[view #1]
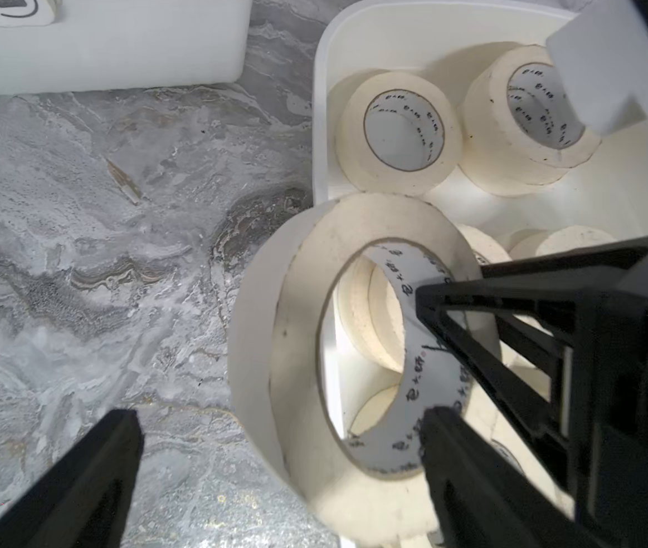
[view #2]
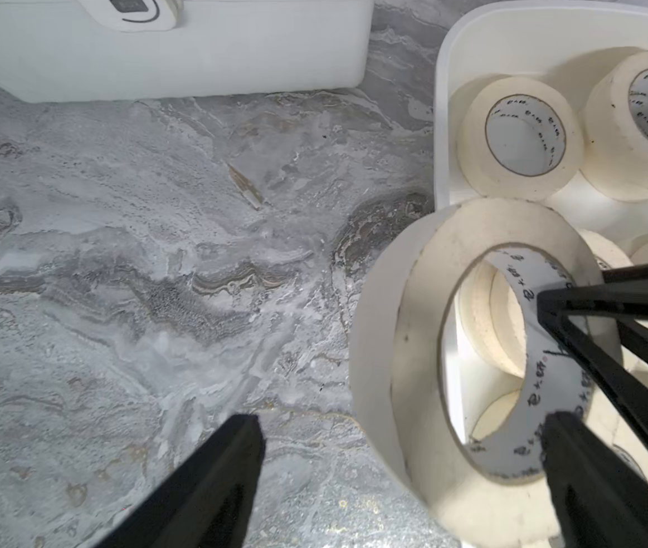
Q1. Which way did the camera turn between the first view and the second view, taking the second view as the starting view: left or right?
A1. right

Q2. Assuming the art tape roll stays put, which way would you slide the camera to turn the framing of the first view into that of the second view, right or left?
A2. left

